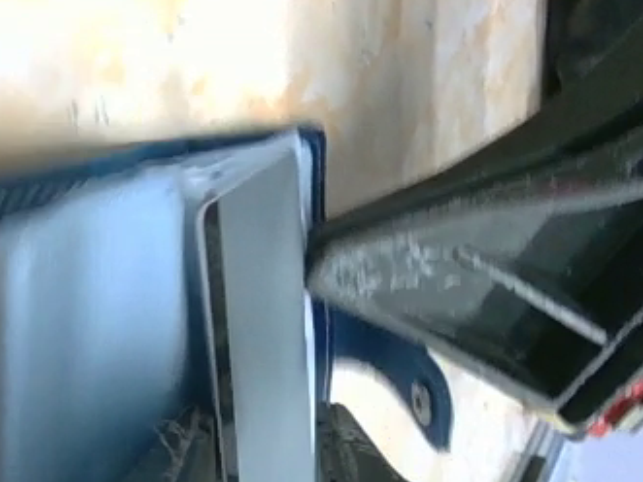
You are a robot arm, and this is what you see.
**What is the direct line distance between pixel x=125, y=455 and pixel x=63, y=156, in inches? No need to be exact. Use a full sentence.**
Pixel x=63, y=156 lies at a distance from pixel x=125, y=455 of about 2 in.

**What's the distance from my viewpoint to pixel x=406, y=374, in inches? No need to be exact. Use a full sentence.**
The camera is separated from pixel x=406, y=374 by 10 in.

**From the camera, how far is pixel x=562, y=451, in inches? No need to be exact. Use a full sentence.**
Looking through the camera, pixel x=562, y=451 is about 27 in away.

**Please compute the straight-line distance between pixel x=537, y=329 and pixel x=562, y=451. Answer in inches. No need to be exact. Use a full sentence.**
The actual distance between pixel x=537, y=329 and pixel x=562, y=451 is close to 20 in.

